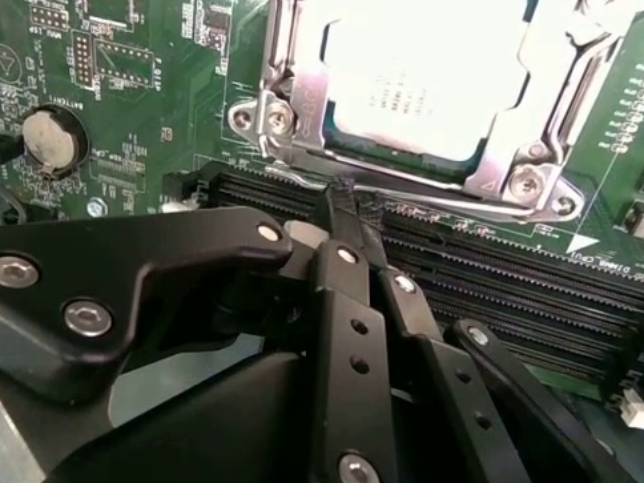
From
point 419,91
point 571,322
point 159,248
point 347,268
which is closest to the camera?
point 159,248

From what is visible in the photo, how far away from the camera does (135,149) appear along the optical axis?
0.17m

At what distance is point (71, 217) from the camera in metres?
0.20

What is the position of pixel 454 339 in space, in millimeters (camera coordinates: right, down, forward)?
(29, 22, 118)

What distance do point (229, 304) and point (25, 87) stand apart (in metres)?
0.12

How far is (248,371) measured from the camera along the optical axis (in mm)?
81

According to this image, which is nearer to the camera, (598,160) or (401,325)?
(401,325)

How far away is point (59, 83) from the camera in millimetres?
169

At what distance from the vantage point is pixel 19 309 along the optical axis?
65 millimetres

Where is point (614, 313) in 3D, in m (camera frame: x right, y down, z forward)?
(0.084, 0.021, 0.154)

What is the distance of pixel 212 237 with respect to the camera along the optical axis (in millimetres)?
99

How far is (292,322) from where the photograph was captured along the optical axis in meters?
0.11

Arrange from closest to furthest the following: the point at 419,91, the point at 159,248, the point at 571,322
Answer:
1. the point at 159,248
2. the point at 419,91
3. the point at 571,322

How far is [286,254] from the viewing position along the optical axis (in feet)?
0.36

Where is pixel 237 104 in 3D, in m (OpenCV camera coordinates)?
(-0.025, -0.040, 0.156)

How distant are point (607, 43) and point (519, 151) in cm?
3.0

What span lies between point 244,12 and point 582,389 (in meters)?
0.15

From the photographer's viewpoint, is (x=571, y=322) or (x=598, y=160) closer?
(x=598, y=160)

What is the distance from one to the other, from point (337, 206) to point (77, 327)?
0.273 feet

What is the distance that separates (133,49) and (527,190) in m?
0.12

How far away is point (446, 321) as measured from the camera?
0.561 feet

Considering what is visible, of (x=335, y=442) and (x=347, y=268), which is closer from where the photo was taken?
(x=335, y=442)

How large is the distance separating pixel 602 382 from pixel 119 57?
7.05 inches
